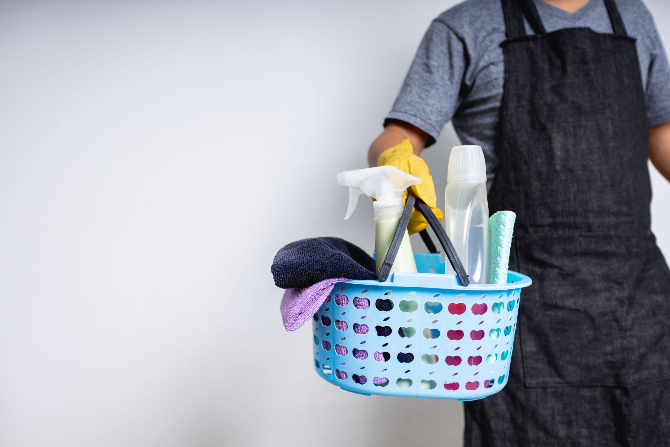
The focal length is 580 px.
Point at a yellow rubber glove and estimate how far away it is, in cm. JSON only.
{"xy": [419, 190], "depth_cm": 75.6}
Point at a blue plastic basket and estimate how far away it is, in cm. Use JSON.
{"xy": [419, 334], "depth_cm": 72.8}
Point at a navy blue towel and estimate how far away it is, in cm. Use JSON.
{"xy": [320, 263], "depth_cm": 70.0}
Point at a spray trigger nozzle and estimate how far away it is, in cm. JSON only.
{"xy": [378, 188], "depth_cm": 76.4}
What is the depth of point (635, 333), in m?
1.07
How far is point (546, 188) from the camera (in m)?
1.08
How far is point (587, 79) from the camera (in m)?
1.12
